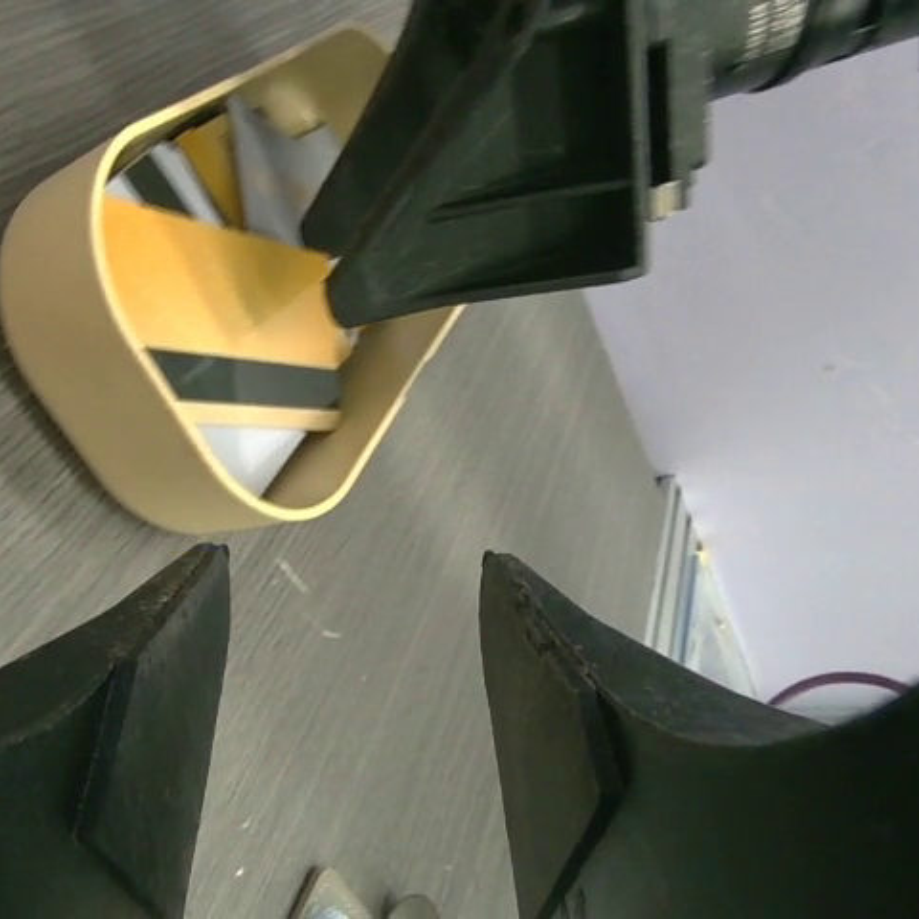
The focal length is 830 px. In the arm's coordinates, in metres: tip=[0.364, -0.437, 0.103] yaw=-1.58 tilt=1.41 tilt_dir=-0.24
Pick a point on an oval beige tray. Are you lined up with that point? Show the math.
Oval beige tray: pixel (81, 355)
Spot straight below the gripper: (74, 624)
Offset right in the image ≈ -0.029 m
Offset up in the image ≈ 0.048 m
Image right, in the arm's axes = (cos(yaw), sin(yaw)) = (cos(-1.58), sin(-1.58)) = (-0.009, -1.000)
Image up, in the arm's axes = (-sin(yaw), cos(yaw)) = (1.000, -0.009)
Move = offset right · image right + offset up · image up = -0.029 · (-0.009, -1.000) + 0.048 · (1.000, -0.009) = (0.048, 0.029) m
Goal = tip + move = (0.364, -0.437) + (0.048, 0.029) = (0.412, -0.408) m
Length of the move = √(0.048² + 0.029²) = 0.056 m
Lined up (within 0.02 m)? 0.056 ≥ 0.02, so no
